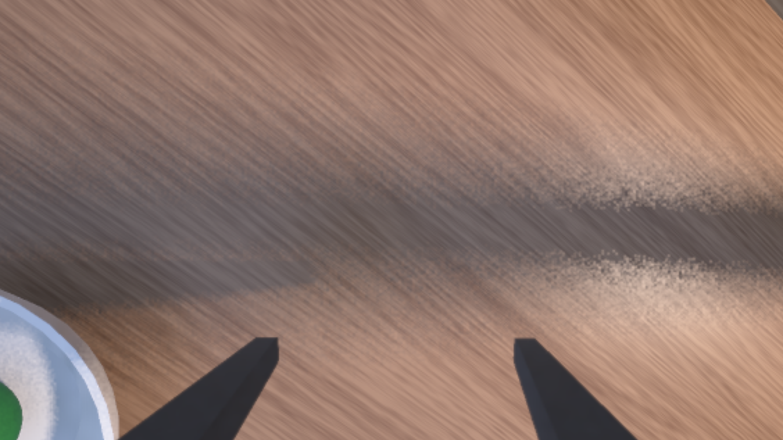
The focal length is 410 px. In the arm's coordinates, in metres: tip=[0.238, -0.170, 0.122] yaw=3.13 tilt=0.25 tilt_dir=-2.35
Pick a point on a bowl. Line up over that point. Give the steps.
Bowl: pixel (40, 393)
Going straight down, the gripper lands at: (383, 293)
Error right in the picture ≈ -0.140 m
Error up in the picture ≈ -0.035 m
Picture right, in the arm's axes = (cos(yaw), sin(yaw)) = (cos(3.13), sin(3.13)) = (-1.000, 0.012)
Picture up, in the arm's axes = (-sin(yaw), cos(yaw)) = (-0.012, -1.000)
Move = error right · picture right + error up · picture up = -0.140 · (-1.000, 0.012) + (-0.035) · (-0.012, -1.000) = (0.140, 0.033) m
New position = tip + move = (0.238, -0.170) + (0.140, 0.033) = (0.378, -0.137) m
Distance to move = √(0.140² + 0.033²) = 0.144 m
Lined up already (within 0.02 m)? 0.144 ≥ 0.02, so no
